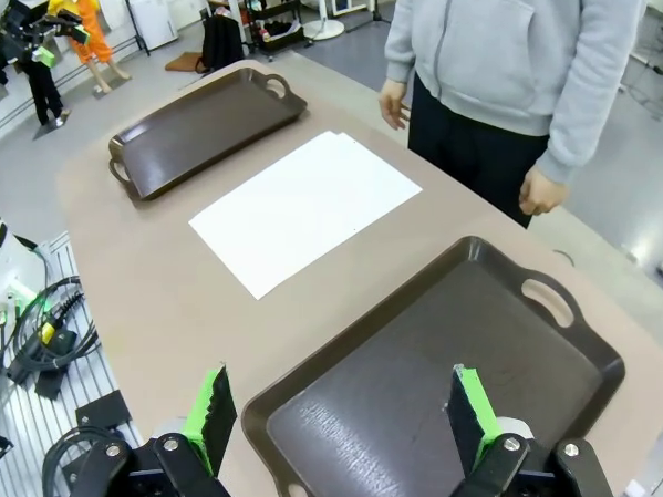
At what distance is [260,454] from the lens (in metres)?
0.379

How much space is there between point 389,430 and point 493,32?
57.8 centimetres

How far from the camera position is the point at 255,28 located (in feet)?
9.166

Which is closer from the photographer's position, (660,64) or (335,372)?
(335,372)

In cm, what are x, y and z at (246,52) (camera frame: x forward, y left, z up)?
(300.8, 71.3, 163.3)

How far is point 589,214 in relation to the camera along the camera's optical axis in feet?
5.413

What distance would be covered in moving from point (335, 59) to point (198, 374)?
2.769m

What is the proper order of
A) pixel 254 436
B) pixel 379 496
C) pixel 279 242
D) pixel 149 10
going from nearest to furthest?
pixel 379 496, pixel 254 436, pixel 279 242, pixel 149 10

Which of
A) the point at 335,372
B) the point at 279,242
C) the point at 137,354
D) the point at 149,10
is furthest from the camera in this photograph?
the point at 149,10

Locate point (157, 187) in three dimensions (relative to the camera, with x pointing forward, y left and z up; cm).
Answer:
(66.5, 31.1, 11.0)

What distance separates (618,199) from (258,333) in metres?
2.004

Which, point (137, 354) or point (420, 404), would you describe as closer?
point (420, 404)

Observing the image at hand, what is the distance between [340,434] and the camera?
40.5cm

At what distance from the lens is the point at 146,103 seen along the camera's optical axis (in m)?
2.778

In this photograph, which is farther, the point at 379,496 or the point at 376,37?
the point at 376,37

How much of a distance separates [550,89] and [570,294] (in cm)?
33.6

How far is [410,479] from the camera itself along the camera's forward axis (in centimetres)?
36.3

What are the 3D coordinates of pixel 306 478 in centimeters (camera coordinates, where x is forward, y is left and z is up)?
(37.8, 2.8, -24.5)

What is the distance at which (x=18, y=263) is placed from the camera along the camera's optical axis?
68.7 cm

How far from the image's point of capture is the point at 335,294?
524 millimetres

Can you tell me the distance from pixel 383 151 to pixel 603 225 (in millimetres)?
1515

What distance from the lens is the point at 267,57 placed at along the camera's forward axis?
2.911 metres

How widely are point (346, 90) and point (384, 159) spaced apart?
77.32 inches
